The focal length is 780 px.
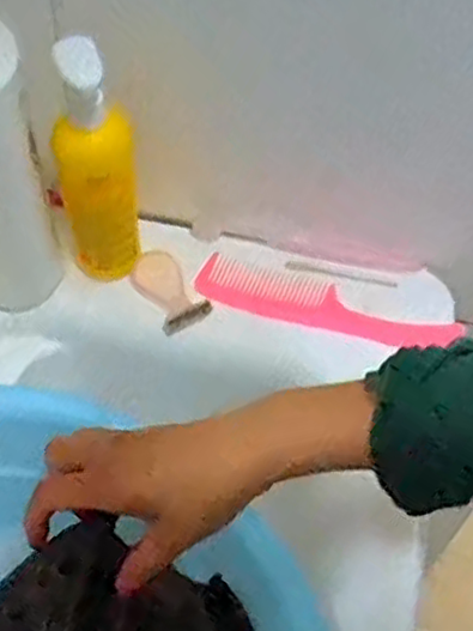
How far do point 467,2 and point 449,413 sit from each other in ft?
0.946

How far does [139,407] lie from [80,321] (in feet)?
0.282

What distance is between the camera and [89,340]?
0.637m

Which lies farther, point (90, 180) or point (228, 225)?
point (228, 225)

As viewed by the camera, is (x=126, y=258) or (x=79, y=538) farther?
(x=126, y=258)

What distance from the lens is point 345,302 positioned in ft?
2.133

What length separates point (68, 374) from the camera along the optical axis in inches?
25.30

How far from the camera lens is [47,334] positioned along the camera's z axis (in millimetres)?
639

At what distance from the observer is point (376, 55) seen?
598 millimetres

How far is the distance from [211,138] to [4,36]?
0.741 ft

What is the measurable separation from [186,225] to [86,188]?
0.153 m

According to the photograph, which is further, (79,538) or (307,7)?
(307,7)

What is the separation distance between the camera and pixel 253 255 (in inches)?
26.79

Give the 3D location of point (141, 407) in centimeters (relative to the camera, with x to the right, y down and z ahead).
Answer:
(-7.9, 7.7, 64.2)

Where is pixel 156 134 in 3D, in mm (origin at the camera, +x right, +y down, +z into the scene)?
(-69, -151, 673)

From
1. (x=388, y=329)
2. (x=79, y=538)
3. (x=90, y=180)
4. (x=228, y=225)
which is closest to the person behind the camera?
(x=79, y=538)

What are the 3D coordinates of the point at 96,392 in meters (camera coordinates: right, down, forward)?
(-0.117, 0.064, 0.644)

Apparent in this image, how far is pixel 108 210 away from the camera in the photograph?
0.583 m

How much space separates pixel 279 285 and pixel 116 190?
163mm

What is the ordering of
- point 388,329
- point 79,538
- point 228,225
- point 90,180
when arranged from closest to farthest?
1. point 79,538
2. point 90,180
3. point 388,329
4. point 228,225

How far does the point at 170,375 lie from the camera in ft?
2.081

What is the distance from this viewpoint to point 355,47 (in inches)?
23.61

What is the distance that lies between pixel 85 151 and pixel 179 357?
0.182m
